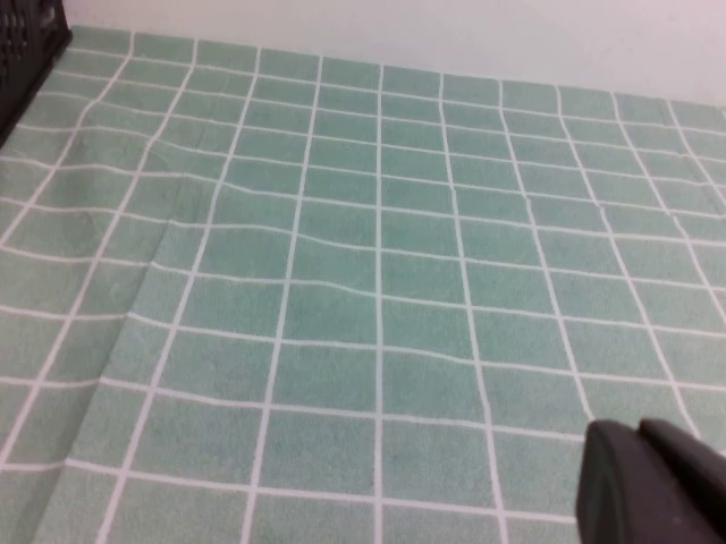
Which sits closer to the camera, the holder at (x=22, y=45) or point (x=213, y=430), in this frame?
point (x=213, y=430)
Find the depth of point (x=125, y=82). Roughly is fine.
19 inches
So how far away from us is point (x=168, y=206) in this picture? Roughly is fine.
15 inches
What's the distance from my viewpoint to point (x=432, y=108)? Roughly is fine.
20 inches
